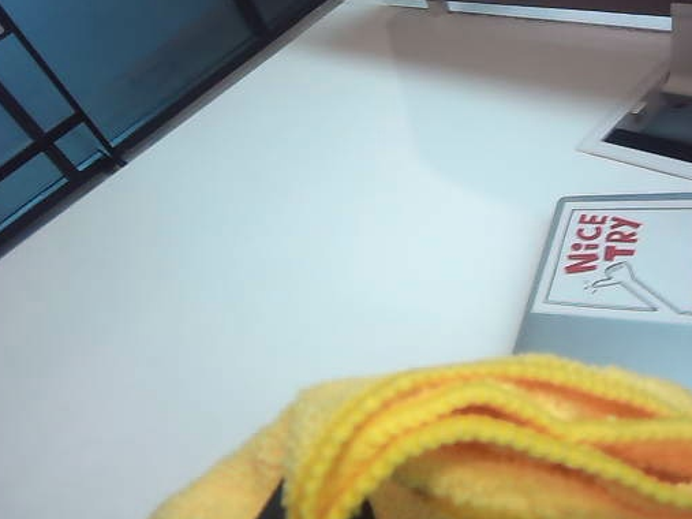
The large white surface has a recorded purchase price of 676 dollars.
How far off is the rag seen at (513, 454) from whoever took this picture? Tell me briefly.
0.10 meters.
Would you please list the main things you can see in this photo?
I can see a yellow-orange cloth, a large white surface, a flat grey object with a white label that has red lettering and a drawing, a recessed opening with a pale frame, and dark framework at the upper left.
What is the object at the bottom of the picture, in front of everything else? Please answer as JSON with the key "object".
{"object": "yellow-orange cloth"}
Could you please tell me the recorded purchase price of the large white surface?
The recorded purchase price of the large white surface is 676 dollars.
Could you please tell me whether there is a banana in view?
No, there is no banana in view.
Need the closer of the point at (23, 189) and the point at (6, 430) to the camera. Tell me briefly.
The point at (6, 430), I think.
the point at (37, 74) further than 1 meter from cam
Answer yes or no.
yes
